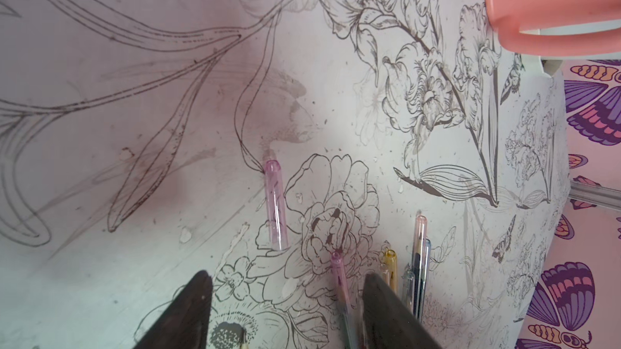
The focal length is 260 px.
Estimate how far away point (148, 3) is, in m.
0.10
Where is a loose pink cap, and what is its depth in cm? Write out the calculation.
Position in the image: (276, 200)
Edge pixels: (272, 158), (280, 251)
Span in pixels = sqrt((280 - 272)^2 + (251 - 158)^2) = 93 px
True span ≈ 5.6 cm
Distance = focal length * true span / span in pixels = 260 * 5.6 / 93 = 15.7 cm
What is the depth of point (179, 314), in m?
0.07
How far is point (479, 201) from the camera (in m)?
0.33
